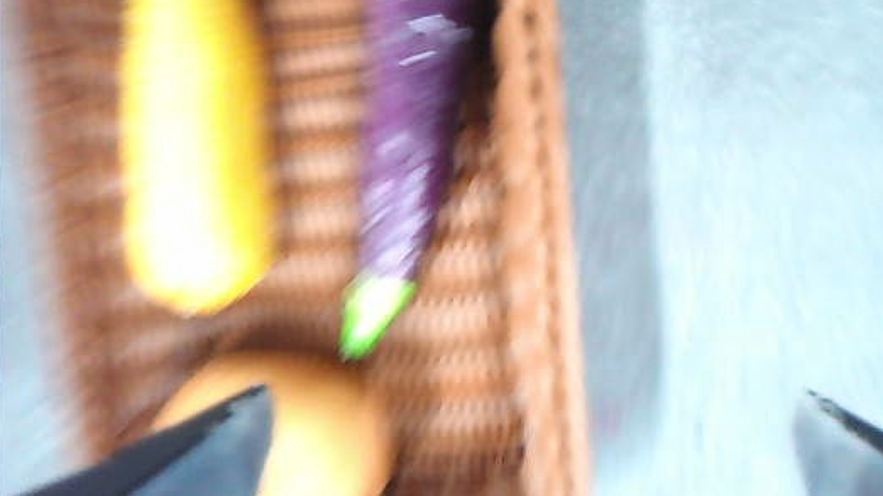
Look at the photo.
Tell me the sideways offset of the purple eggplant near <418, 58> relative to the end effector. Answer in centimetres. Maybe 4.3 cm to the left.
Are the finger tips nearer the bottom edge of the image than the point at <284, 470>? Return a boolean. False.
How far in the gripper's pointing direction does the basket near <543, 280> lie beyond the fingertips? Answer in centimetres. Still 11.2 cm.
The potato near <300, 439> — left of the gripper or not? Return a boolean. True
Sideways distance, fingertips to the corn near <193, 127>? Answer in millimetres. Just about 125 mm to the left.
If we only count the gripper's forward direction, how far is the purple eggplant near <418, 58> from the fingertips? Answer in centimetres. Around 15.1 cm to go.
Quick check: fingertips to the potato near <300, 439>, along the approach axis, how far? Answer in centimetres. About 11.1 cm, forward only.
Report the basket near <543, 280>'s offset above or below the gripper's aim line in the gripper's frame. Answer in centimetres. Move 2.3 cm down.
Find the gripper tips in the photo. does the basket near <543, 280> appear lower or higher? In the photo, the basket near <543, 280> appears higher than the gripper tips.
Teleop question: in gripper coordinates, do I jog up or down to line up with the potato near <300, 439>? The gripper should go down.
